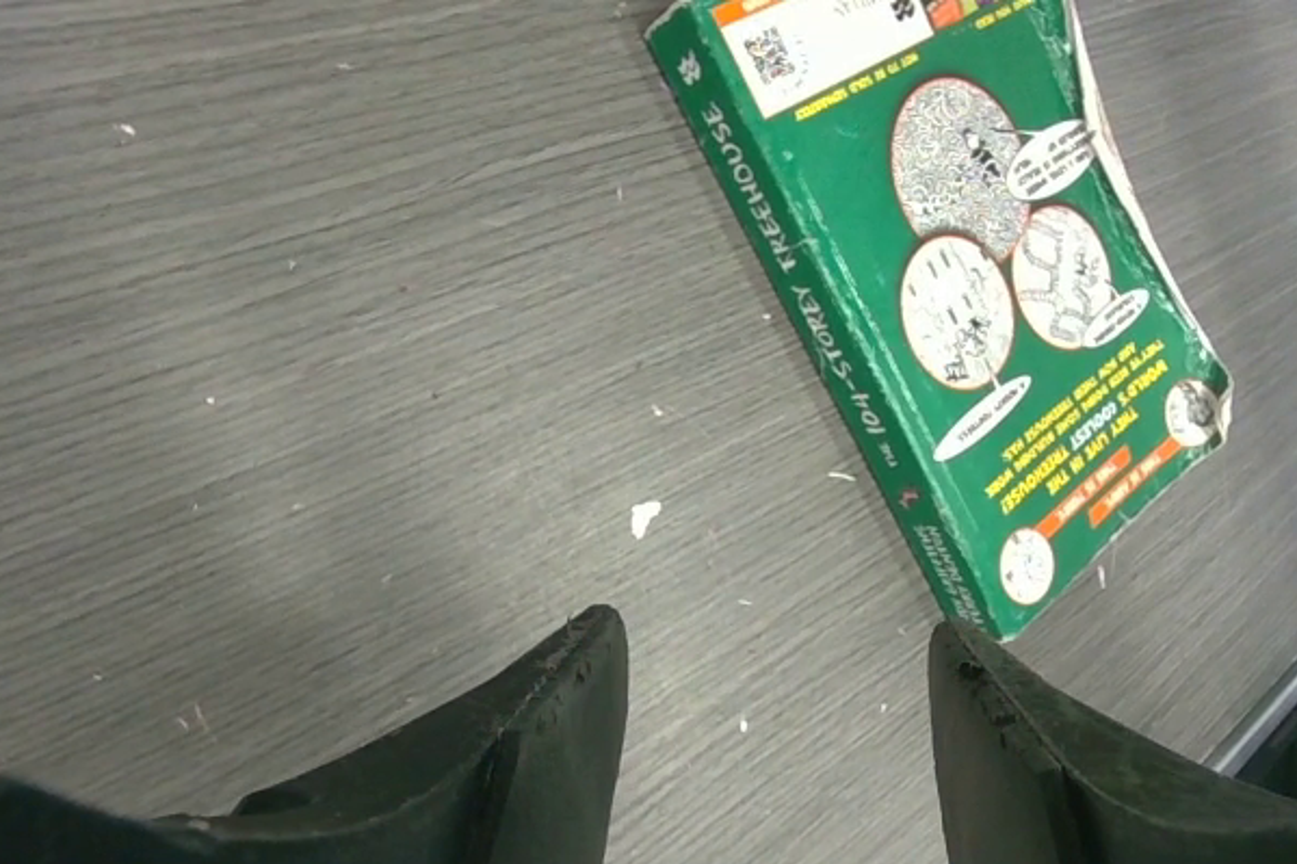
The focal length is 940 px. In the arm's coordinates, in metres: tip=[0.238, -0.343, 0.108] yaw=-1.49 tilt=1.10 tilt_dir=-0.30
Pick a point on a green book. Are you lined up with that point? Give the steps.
Green book: pixel (895, 118)
Spot straight below the gripper: (556, 632)
Gap right in the image ~ 0.080 m
Gap up in the image ~ 0.140 m
Image right, in the arm's axes = (cos(yaw), sin(yaw)) = (cos(-1.49), sin(-1.49)) = (0.081, -0.997)
Image up, in the arm's axes = (-sin(yaw), cos(yaw)) = (0.997, 0.081)
Move = gap right * image right + gap up * image up = 0.080 * (0.081, -0.997) + 0.140 * (0.997, 0.081) = (0.146, -0.068) m
New position = tip + move = (0.238, -0.343) + (0.146, -0.068) = (0.384, -0.411) m
Length of the move = sqrt(0.146**2 + (-0.068)**2) = 0.161 m
Lined up (within 0.02 m)? 0.161 >= 0.02, so no
